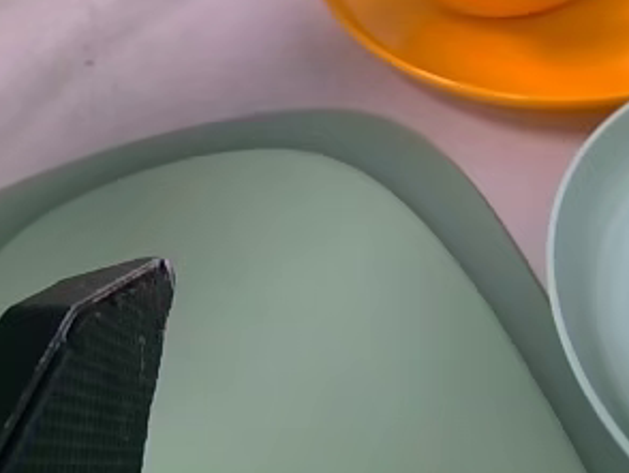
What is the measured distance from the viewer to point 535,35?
1.069 feet

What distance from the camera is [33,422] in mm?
67

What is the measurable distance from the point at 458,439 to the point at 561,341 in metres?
0.04

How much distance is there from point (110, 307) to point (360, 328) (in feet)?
0.57

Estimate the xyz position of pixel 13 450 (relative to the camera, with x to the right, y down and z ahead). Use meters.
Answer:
(-0.022, 0.016, 0.065)

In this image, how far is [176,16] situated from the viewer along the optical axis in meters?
0.37

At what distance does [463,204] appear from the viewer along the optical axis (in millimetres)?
275

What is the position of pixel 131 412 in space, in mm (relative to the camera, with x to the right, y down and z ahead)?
(-19, 18, 89)

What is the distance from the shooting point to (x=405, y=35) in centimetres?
32.9

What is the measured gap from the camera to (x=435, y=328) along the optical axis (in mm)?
249

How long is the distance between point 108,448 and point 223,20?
11.97 inches

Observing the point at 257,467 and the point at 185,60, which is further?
the point at 185,60

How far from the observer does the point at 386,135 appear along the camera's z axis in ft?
0.99

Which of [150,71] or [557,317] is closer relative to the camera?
[557,317]

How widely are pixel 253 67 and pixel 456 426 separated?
176 mm

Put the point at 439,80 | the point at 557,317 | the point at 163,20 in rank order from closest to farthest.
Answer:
the point at 557,317 → the point at 439,80 → the point at 163,20

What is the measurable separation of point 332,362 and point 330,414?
0.02 metres

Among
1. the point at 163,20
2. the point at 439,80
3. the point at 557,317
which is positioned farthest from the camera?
the point at 163,20

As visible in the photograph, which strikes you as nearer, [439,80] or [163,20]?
[439,80]

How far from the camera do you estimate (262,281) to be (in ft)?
0.88

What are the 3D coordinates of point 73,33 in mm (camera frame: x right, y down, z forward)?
(-104, -88, 374)

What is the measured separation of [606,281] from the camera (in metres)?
0.25

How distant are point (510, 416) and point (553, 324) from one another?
0.107ft
